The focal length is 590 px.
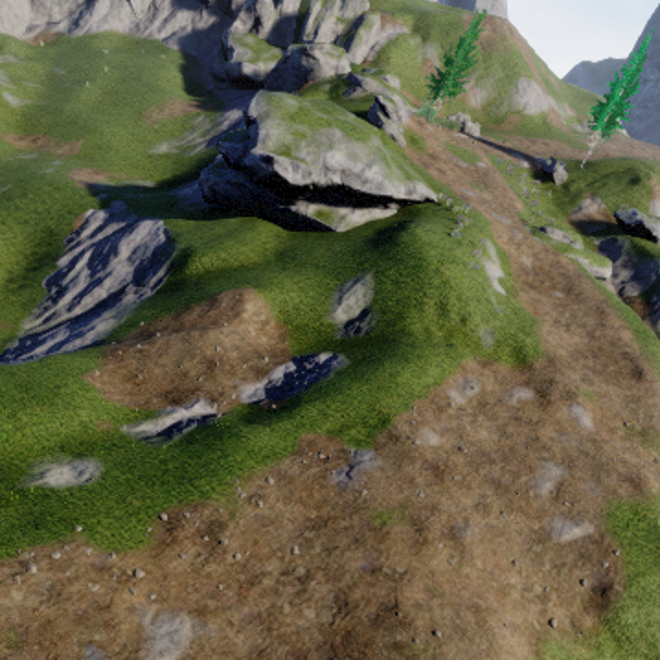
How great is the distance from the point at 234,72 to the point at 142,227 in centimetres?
3232

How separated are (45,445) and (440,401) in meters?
16.8

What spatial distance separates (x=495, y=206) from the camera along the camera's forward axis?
4699 cm

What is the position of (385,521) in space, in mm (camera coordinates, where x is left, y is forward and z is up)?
(-1854, 20274, -6743)

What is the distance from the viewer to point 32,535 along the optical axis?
16457 mm

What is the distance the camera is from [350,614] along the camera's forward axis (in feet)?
54.9

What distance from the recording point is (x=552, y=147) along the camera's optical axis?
2657 inches

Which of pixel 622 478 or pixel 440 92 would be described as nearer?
pixel 622 478

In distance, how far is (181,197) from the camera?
151ft

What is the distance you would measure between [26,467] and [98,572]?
6.36 m

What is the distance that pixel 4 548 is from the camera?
15565mm

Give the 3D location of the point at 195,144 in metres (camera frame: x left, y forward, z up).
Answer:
(13.77, 60.50, 18.08)

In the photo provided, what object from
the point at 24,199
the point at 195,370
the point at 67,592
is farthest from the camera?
the point at 24,199

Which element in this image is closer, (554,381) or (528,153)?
(554,381)

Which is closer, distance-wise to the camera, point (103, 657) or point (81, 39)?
point (103, 657)

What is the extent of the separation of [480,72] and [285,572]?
69.2m

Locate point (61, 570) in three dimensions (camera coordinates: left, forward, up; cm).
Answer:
(787, 1553, -705)

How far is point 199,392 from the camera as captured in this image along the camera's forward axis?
26.6 metres

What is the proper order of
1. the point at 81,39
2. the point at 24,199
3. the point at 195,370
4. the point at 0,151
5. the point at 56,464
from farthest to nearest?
1. the point at 81,39
2. the point at 0,151
3. the point at 24,199
4. the point at 195,370
5. the point at 56,464

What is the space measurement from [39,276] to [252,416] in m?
24.4

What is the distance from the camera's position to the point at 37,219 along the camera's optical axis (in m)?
44.7

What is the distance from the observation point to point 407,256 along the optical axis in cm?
3461

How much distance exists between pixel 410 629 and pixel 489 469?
8.87 meters
